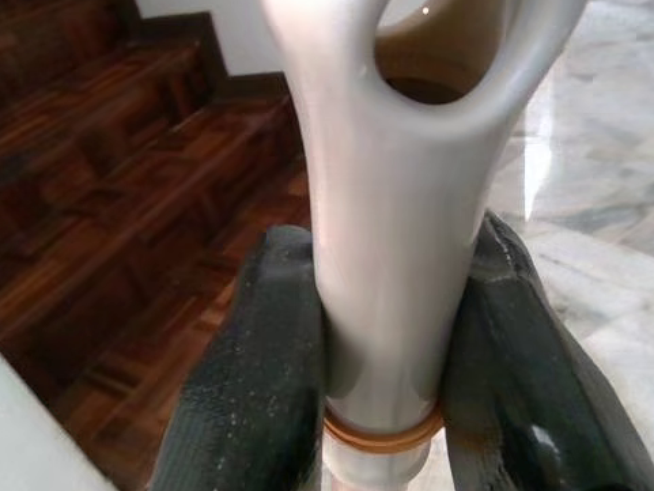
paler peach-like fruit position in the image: Not in the image.
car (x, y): No car in view.
